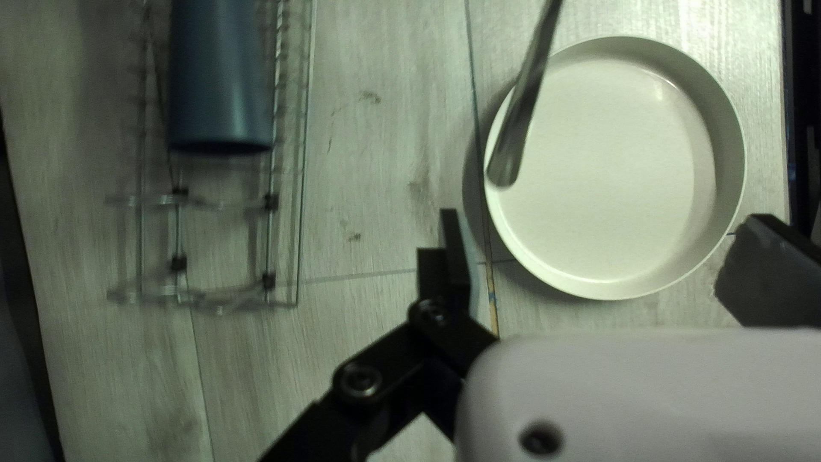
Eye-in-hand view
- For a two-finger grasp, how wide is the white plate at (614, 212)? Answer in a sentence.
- I'd say 8.7in.
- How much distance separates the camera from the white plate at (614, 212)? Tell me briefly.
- Roughly 18.6in.
